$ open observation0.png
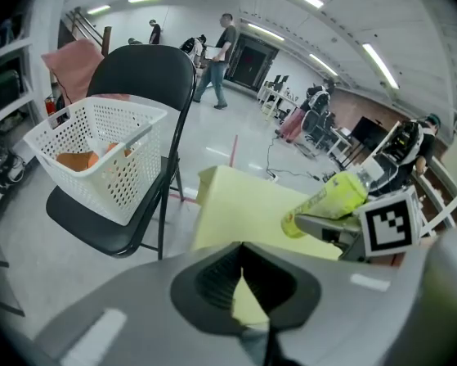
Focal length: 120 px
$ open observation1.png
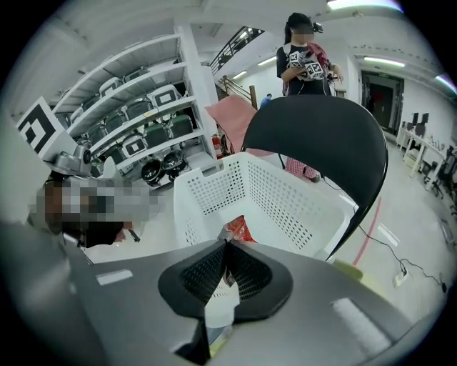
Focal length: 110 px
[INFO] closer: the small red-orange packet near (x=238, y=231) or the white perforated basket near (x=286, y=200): The small red-orange packet
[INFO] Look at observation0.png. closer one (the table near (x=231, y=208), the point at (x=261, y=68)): The table near (x=231, y=208)
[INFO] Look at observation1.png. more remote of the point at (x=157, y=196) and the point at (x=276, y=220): The point at (x=157, y=196)
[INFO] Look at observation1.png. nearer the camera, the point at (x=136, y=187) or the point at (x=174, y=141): The point at (x=174, y=141)
